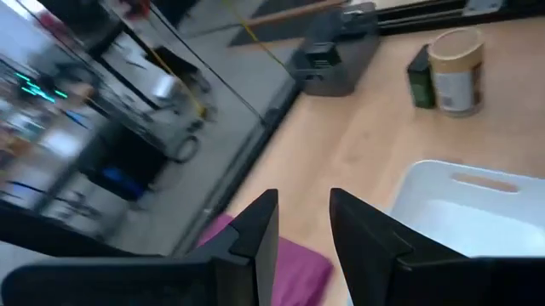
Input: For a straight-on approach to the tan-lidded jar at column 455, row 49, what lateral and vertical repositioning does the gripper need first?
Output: Approximately 21.5 centimetres right and 6.4 centimetres up.
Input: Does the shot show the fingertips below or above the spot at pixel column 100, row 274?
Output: In the shot, the fingertips are above the spot at pixel column 100, row 274.
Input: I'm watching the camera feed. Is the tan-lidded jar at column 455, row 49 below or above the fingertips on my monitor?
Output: The tan-lidded jar at column 455, row 49 appears above the fingertips in the image.
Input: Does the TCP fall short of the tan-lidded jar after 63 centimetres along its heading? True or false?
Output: False.
